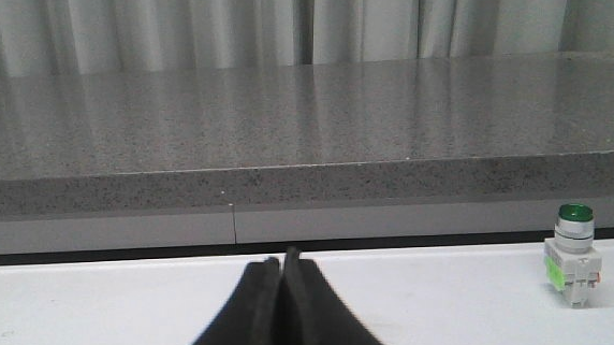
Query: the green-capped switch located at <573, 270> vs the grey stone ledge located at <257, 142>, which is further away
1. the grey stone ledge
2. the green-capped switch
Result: 1.
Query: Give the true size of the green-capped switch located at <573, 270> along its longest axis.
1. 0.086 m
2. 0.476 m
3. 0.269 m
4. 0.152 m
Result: 1.
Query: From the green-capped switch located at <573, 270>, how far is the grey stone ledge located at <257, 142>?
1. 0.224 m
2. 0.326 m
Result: 2.
